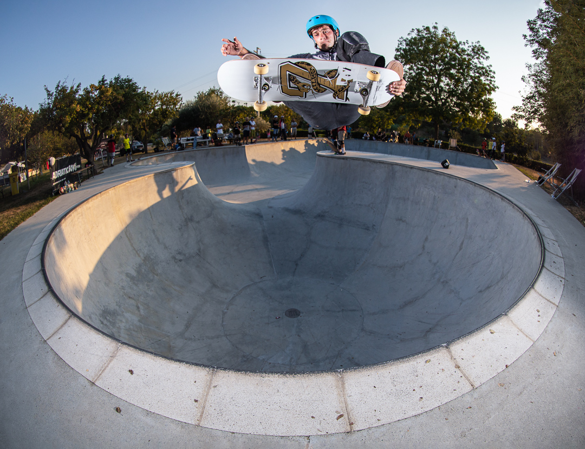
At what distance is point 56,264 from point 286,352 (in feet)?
14.7

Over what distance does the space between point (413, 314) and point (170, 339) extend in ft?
17.2

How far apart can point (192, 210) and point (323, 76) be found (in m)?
6.58

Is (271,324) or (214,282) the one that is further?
(214,282)

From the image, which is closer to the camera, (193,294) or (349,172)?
(193,294)

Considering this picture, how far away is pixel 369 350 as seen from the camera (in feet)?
19.8

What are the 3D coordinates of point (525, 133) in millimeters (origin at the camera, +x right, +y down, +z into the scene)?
(18775, -7349, 24219)

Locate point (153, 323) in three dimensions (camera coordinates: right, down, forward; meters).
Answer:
(-2.91, 2.07, 6.30)

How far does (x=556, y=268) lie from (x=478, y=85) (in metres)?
33.5

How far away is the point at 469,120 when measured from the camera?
32.0 meters

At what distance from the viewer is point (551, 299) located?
13.5ft

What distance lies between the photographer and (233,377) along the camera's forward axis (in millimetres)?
3125

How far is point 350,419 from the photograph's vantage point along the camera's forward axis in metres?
2.78

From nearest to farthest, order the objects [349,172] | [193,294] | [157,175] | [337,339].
[337,339] → [193,294] → [157,175] → [349,172]

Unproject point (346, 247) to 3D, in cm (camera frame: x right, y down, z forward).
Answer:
(179, 76, 988)

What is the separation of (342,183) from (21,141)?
16473mm

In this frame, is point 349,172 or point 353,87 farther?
point 349,172

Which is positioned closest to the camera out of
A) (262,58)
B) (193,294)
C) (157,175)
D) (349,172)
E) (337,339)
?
(262,58)

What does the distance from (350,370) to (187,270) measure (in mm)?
6332

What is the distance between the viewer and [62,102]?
1405 centimetres

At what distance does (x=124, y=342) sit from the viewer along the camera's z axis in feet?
11.3

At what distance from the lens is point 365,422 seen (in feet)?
9.07

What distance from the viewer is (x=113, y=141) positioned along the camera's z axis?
14.8m
